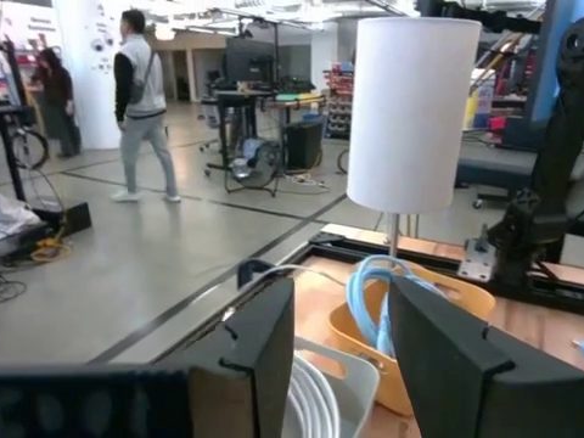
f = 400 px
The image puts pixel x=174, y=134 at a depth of 630 cm.
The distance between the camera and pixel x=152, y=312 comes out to 228 cm.
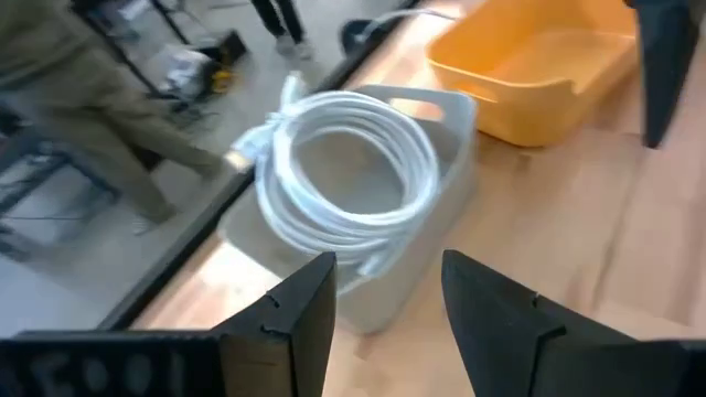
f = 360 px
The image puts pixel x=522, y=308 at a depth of 7 cm.
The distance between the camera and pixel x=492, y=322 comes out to 7 cm.
